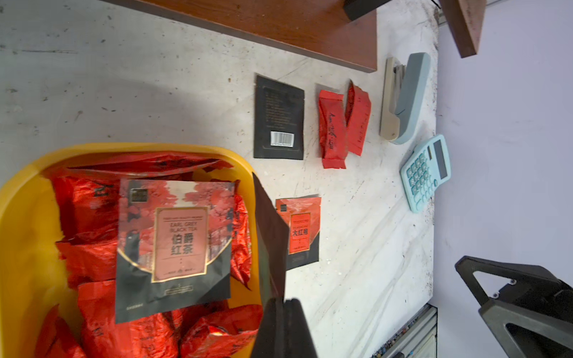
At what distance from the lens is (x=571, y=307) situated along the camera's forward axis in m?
0.197

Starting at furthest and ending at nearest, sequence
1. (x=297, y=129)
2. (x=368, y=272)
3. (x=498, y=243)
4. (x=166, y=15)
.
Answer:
(x=498, y=243) → (x=368, y=272) → (x=297, y=129) → (x=166, y=15)

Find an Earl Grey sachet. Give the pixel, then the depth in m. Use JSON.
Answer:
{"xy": [174, 242], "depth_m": 0.177}

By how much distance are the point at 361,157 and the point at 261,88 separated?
0.220m

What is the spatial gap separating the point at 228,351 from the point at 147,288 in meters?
0.095

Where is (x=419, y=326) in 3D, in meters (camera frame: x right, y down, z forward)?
(0.335, 0.348, 0.612)

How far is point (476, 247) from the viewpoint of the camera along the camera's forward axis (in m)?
0.602

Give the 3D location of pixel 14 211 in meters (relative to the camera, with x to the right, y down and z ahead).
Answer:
(-0.141, 0.016, 0.126)

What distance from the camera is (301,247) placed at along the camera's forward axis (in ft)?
1.097

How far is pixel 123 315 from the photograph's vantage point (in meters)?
0.162

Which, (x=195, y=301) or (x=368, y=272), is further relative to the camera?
(x=368, y=272)

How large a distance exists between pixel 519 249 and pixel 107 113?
777mm

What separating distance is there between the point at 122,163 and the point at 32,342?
0.113 m

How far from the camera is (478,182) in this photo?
589mm

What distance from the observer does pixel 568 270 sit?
0.489 meters

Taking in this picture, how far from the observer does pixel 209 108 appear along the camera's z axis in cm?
24.7

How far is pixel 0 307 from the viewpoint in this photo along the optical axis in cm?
12.1

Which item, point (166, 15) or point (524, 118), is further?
point (524, 118)
